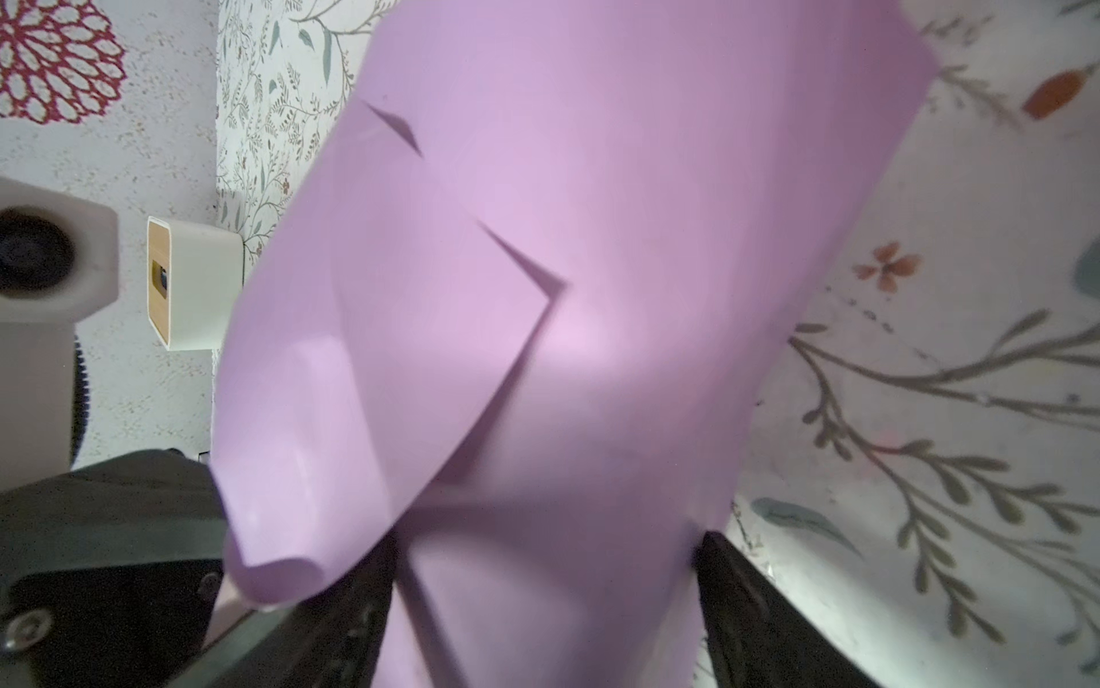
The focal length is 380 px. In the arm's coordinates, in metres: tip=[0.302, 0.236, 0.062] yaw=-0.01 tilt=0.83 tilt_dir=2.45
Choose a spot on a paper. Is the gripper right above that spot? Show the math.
Paper: pixel (529, 292)
Where the gripper would land: (636, 492)
Offset right in the image ≈ 0.018 m, ignoring height (the point only appears left of the landing spot because of the viewpoint)
Offset up in the image ≈ 0.057 m
Image right, in the arm's axes = (cos(yaw), sin(yaw)) = (cos(-0.01), sin(-0.01)) = (1.000, -0.010)
Image up, in the arm's axes = (-sin(yaw), cos(yaw)) = (0.010, 1.000)
Move = offset right · image right + offset up · image up = 0.018 · (1.000, -0.010) + 0.057 · (0.010, 1.000) = (0.019, 0.057) m
Target = tip + move = (0.302, 0.236) + (0.019, 0.057) = (0.321, 0.293) m
Distance to move = √(0.019² + 0.057²) = 0.060 m
Lined up (within 0.02 m)? 0.060 ≥ 0.02, so no
